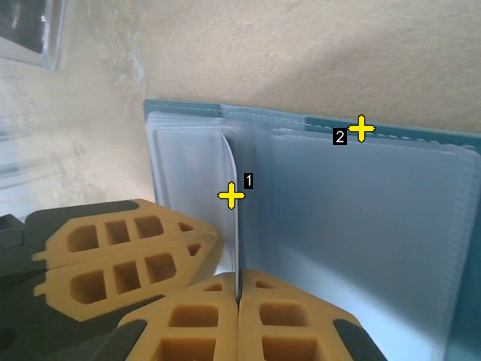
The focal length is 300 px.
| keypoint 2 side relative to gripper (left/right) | right |
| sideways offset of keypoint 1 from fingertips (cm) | 0.4 to the left |
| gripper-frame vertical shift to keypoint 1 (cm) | 0.9 up |
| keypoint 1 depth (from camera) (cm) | 12.6 |
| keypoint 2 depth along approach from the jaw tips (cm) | 1.1 |
